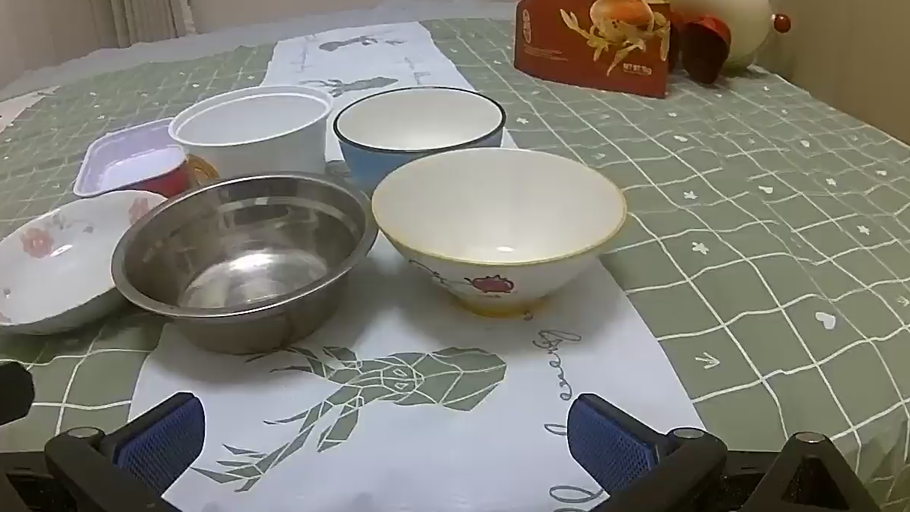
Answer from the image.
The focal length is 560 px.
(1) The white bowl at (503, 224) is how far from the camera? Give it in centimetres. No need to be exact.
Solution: 38
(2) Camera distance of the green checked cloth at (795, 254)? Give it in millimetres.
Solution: 336
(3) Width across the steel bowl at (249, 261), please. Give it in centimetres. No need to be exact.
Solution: 14
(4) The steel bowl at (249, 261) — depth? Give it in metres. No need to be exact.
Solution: 0.39
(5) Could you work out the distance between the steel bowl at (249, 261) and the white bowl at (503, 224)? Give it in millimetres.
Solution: 179
